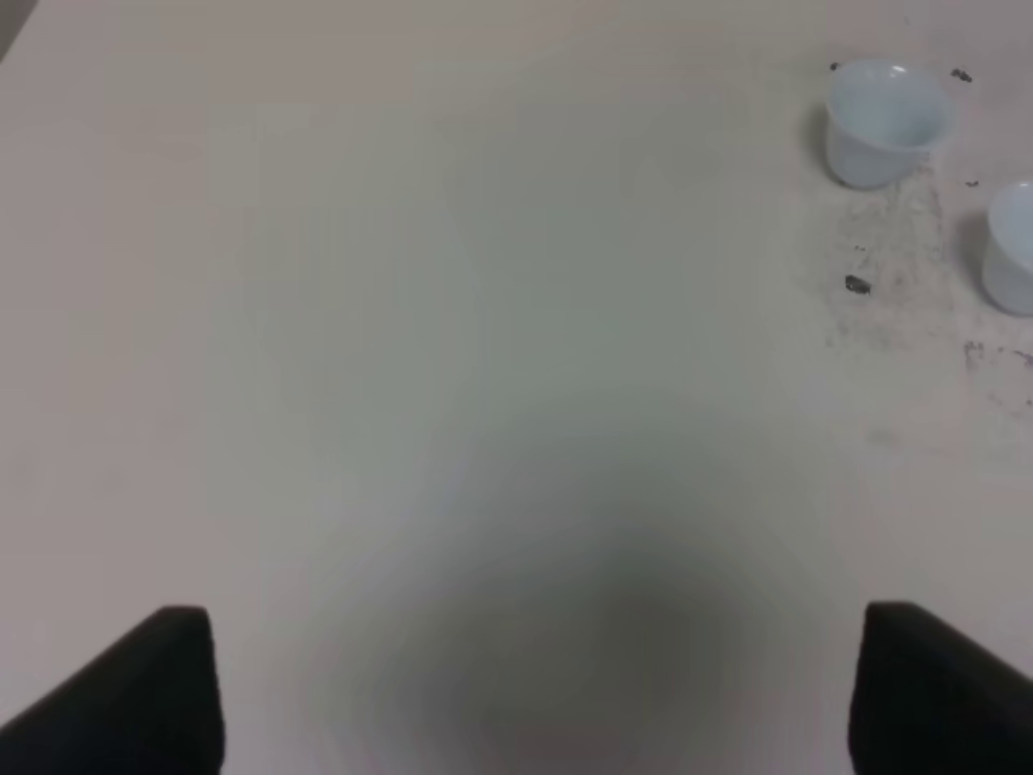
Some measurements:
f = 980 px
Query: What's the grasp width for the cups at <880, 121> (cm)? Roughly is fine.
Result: That'd be about 5cm.
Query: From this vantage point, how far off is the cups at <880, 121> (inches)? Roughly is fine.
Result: Roughly 18in from the viewpoint.
